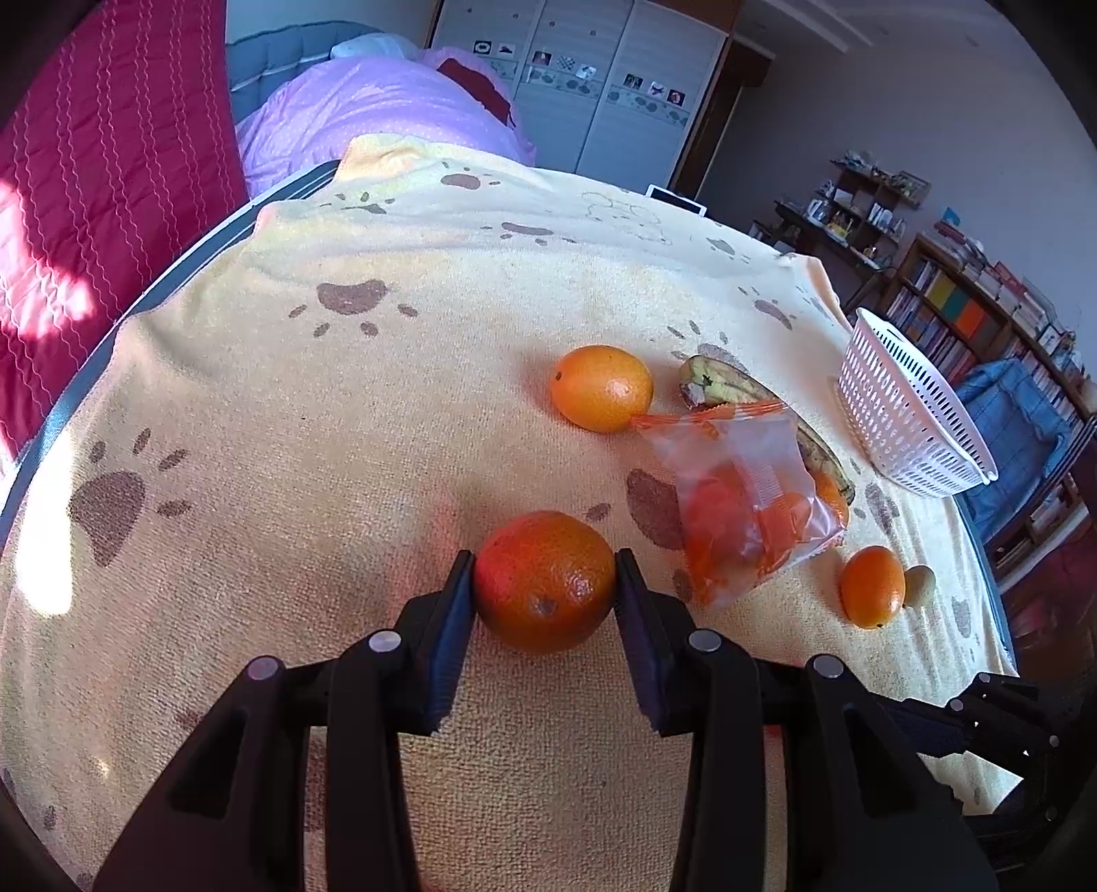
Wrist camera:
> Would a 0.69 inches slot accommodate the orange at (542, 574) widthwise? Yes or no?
no
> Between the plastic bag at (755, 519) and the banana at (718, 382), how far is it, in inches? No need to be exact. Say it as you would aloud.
three inches
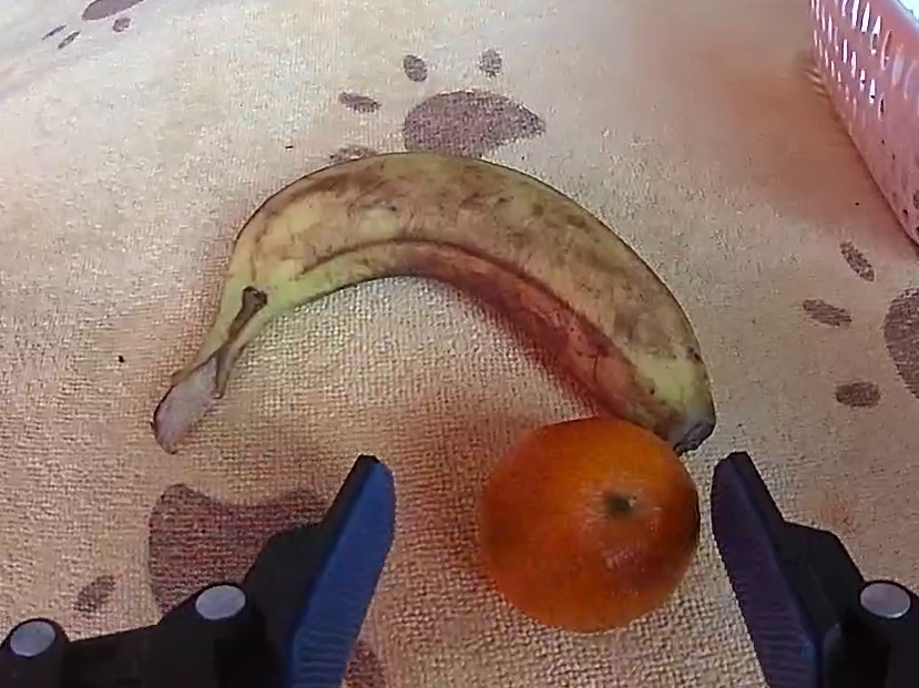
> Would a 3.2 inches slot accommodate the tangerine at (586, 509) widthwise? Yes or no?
yes
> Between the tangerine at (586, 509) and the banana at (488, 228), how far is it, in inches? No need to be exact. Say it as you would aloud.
three inches
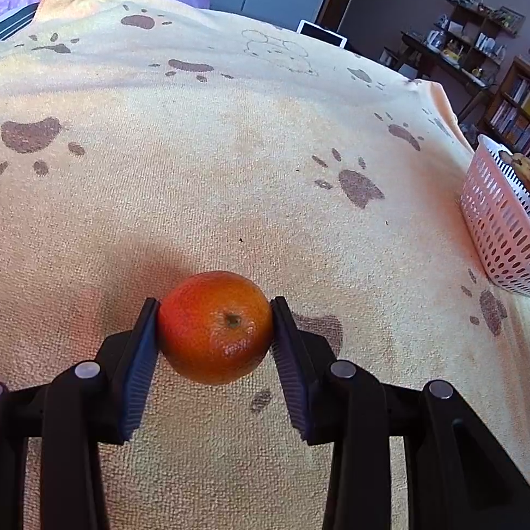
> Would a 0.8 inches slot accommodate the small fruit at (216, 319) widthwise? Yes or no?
no
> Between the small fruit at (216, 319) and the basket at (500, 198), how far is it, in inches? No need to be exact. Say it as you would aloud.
ten inches
